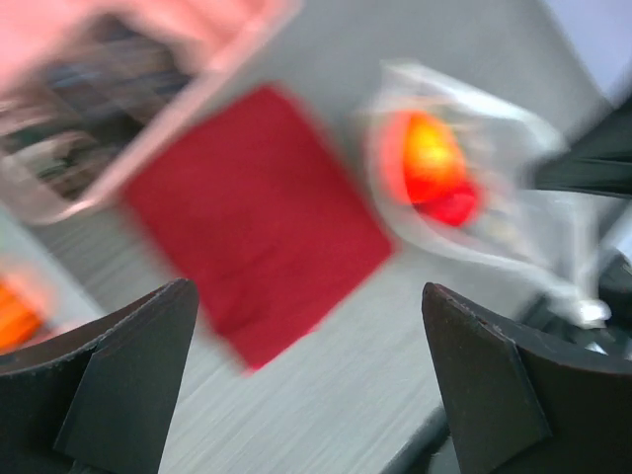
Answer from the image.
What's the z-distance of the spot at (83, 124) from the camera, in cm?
31.7 cm.
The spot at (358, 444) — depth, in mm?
450 mm.
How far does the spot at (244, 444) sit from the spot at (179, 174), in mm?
292 mm.
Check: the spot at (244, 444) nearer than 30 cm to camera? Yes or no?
No.
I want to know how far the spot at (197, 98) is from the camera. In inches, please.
15.1 in.
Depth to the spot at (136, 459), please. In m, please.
0.098 m.
